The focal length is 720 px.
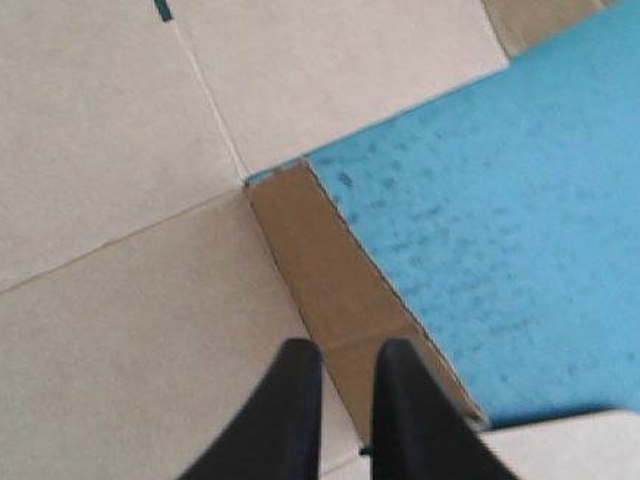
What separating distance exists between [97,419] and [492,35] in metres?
0.184

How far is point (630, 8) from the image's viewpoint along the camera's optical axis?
261 millimetres

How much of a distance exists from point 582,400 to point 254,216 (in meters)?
0.132

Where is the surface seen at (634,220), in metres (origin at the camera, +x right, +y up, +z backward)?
(0.114, 0.007, -0.262)

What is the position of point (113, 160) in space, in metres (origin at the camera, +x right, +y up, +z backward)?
(-0.067, 0.026, -0.236)

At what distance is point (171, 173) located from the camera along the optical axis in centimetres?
23.8

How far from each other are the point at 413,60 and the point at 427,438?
0.182m

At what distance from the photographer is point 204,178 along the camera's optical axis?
239 mm

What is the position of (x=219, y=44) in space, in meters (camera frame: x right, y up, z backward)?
(-0.034, 0.065, -0.240)

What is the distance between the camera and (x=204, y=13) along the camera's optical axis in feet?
0.785

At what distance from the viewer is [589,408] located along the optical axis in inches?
10.18

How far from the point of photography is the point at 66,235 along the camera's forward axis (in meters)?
0.234

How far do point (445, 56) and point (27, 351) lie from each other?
16.8 centimetres

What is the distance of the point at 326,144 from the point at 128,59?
2.77 inches

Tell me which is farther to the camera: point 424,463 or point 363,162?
point 363,162

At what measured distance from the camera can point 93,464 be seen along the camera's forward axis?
237 millimetres

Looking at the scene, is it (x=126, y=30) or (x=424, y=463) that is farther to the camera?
(x=126, y=30)

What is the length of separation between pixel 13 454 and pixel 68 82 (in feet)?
0.386

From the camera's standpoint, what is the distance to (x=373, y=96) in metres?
0.246

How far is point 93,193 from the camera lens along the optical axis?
235 mm
